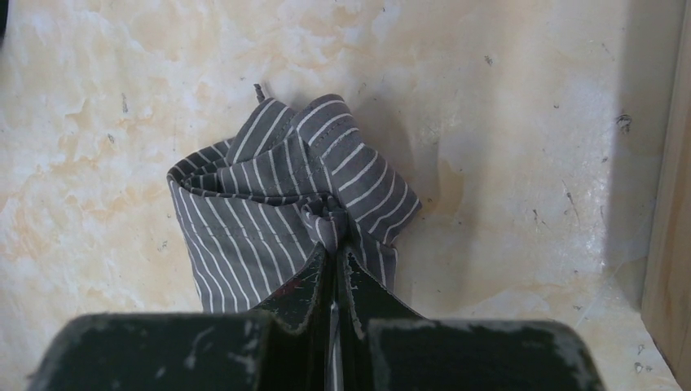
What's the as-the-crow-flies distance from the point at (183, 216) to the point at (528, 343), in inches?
Roughly 6.1 inches

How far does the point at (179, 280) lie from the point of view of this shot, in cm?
Roughly 20.9 centimetres

